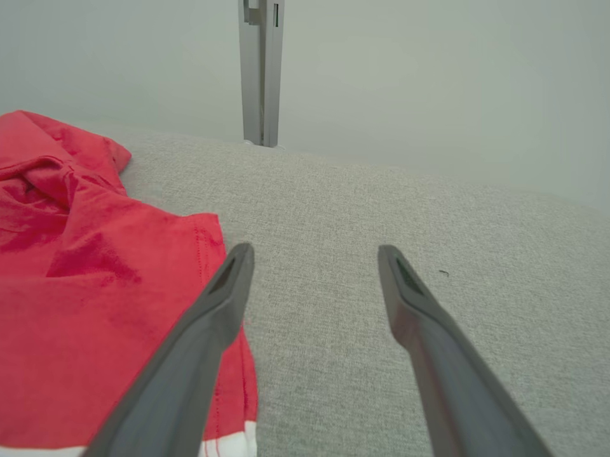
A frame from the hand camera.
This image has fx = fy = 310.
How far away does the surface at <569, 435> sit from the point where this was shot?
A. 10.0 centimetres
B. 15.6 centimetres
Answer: B. 15.6 centimetres
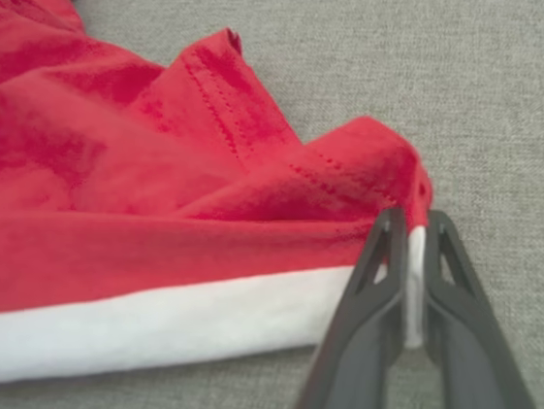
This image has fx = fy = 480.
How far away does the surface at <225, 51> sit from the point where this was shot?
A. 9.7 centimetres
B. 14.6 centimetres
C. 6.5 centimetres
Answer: B. 14.6 centimetres
